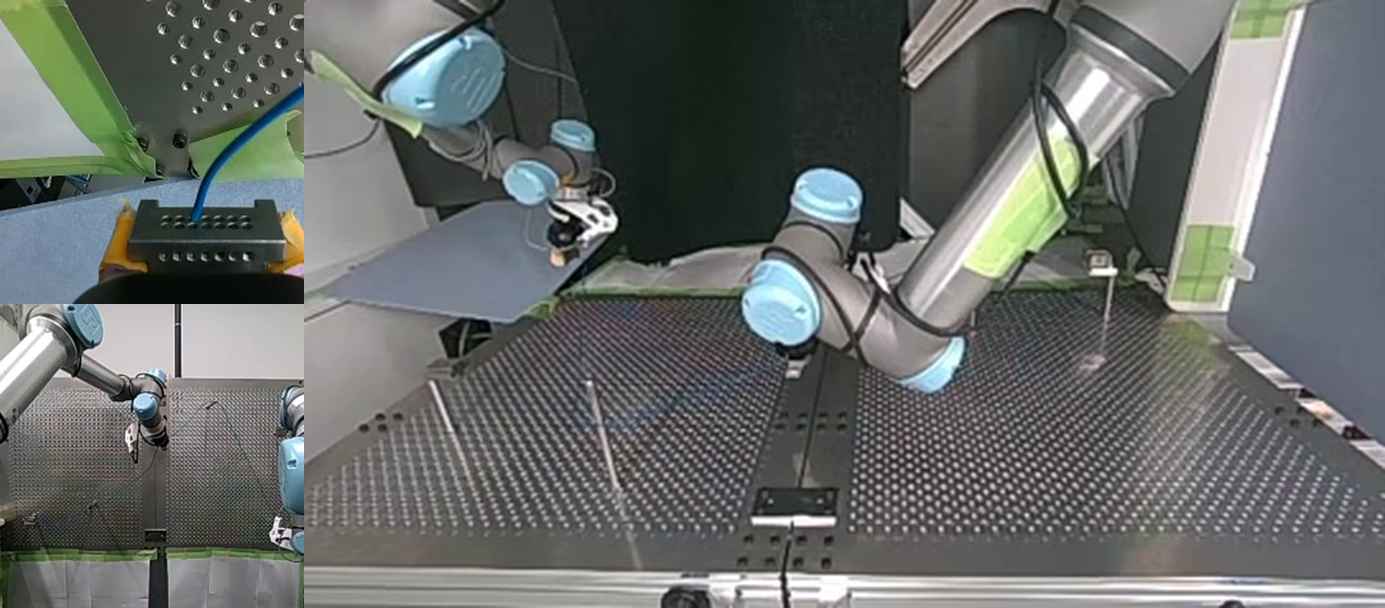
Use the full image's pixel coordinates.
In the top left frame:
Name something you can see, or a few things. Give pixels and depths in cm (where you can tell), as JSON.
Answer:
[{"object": "blue-grey sheet", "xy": [2, 268], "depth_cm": 42.1}, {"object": "blue cable", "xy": [293, 95]}]

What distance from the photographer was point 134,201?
35.1 centimetres

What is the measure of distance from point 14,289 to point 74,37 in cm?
28.5

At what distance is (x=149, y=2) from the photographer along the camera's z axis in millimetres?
226

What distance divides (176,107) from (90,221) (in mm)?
142

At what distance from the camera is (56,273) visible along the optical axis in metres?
0.416

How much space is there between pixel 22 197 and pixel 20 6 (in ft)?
2.233

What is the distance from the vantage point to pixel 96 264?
40.1 cm

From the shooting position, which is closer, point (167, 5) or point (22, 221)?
point (167, 5)

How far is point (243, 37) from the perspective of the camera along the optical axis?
22.8 centimetres

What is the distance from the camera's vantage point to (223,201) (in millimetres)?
343

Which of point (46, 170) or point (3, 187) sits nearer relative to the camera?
point (46, 170)

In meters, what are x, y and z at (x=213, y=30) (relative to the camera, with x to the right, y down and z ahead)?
(0.033, -0.064, 0.229)

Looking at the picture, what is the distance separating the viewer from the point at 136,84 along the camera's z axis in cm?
27.4

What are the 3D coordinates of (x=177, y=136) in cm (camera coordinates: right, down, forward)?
(1.8, -1.1, 29.9)

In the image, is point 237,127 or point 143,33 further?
point 237,127

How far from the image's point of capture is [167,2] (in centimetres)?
22.4

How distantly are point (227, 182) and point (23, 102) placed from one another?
156 millimetres
